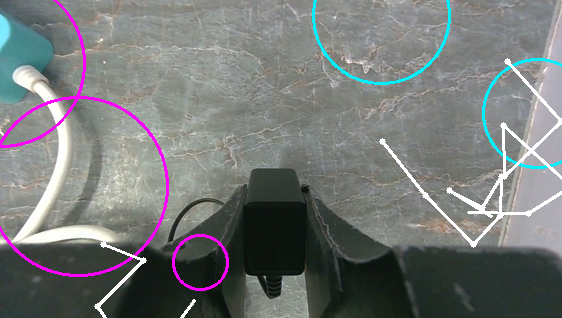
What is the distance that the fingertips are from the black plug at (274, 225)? 1.4 inches
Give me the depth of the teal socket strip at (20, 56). 6.5 inches
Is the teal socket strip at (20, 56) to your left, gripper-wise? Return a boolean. true
